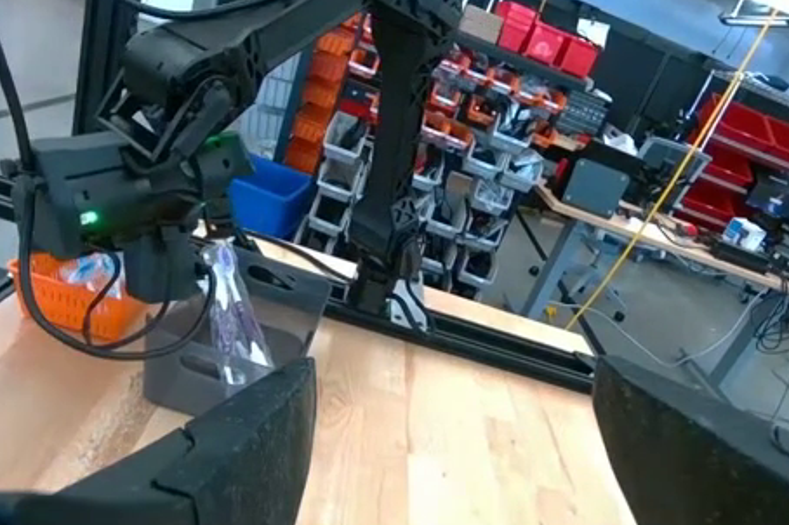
what in-plane offset gets the end effector aligned with the grey bin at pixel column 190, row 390 in the wrist cam view Answer: Left: 194 millimeters; down: 201 millimeters
Distance of the grey bin from the lens? Answer: 484 millimeters
